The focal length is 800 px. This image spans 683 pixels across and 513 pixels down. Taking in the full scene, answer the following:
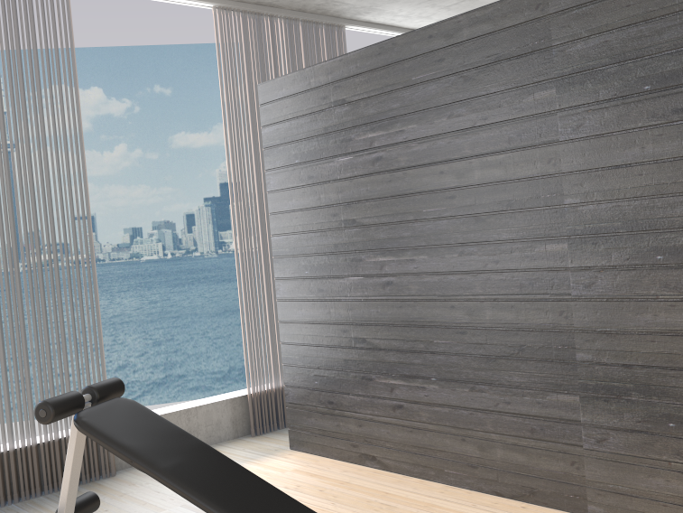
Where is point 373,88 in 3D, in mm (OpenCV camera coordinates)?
(160, -828, 3946)

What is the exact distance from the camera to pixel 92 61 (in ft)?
107

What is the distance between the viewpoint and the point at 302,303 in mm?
4507

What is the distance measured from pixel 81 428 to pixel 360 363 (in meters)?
1.76

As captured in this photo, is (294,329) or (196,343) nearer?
(294,329)

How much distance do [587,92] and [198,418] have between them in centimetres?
307

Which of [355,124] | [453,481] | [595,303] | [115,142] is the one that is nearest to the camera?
[595,303]

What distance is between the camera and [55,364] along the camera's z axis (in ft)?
14.1

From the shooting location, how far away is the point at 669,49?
2.82 meters

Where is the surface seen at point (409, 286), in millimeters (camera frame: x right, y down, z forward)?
(328, 147, 3872)

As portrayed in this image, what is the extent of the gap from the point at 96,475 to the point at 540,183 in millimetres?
2867

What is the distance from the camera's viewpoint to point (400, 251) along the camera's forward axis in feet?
12.8

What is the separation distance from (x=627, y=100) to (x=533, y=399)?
4.19 ft

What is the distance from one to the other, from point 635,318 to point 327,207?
5.98 ft

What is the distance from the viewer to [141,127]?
3290 cm

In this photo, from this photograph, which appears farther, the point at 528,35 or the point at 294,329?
the point at 294,329

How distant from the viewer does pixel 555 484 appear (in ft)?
10.9

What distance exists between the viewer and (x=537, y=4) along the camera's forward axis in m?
3.21

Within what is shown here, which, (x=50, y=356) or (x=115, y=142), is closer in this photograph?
(x=50, y=356)

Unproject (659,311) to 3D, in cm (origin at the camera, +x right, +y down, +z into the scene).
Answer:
(117, 20, 292)

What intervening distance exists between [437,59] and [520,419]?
164cm

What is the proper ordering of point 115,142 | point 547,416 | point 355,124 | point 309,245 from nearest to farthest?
1. point 547,416
2. point 355,124
3. point 309,245
4. point 115,142

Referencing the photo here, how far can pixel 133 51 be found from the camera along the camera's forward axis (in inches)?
1292
